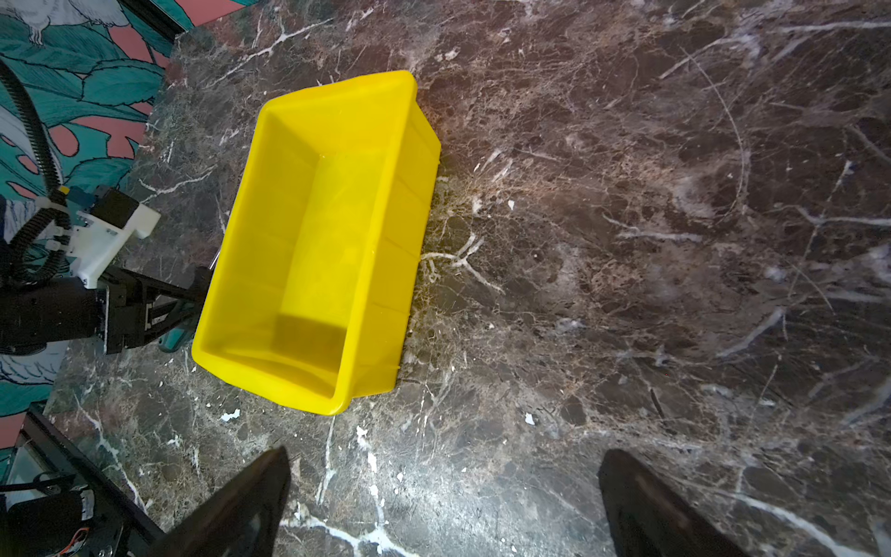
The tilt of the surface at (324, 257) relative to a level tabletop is 5°.
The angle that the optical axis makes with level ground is 62°.
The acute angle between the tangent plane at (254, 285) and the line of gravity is 0°.
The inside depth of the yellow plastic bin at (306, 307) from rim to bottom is 70 millimetres.
